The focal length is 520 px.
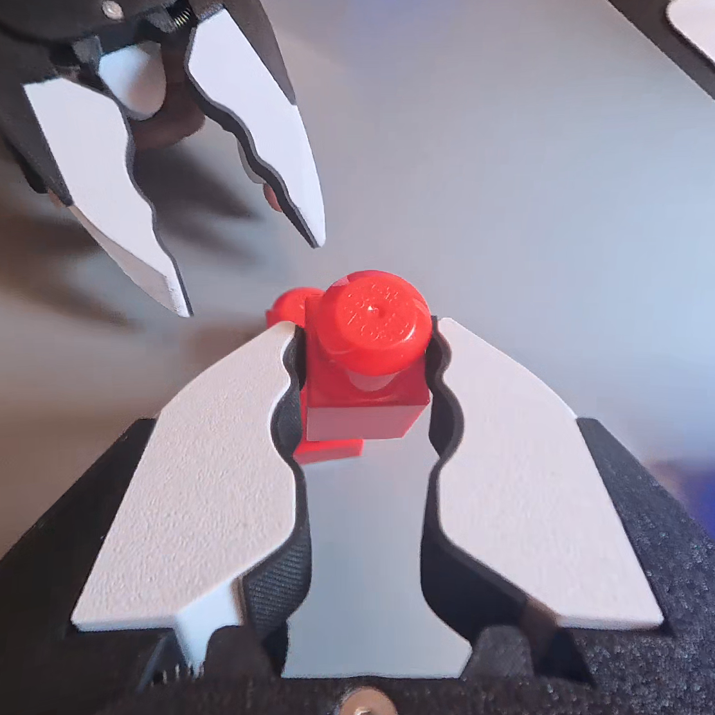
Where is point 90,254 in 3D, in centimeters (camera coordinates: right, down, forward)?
(-12.6, -4.8, 24.8)

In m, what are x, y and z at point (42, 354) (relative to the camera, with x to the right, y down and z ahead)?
(-0.134, -0.001, 0.223)

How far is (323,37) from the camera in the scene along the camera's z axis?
338mm

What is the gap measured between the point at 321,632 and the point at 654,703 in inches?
5.74

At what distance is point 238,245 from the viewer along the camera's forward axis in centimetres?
25.5

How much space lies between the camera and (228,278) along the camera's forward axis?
0.246m

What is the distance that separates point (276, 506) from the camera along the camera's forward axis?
0.077 metres

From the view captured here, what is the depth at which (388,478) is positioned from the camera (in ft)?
0.676

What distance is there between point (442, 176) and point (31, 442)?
23.4 cm

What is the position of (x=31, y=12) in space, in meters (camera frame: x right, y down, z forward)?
(-0.108, -0.114, 0.174)

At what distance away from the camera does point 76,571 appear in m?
0.068

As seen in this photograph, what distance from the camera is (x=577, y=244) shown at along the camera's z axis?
0.268 meters

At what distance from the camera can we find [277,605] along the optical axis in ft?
0.240

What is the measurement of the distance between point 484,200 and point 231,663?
264 mm

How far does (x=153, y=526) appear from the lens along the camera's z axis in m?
0.074
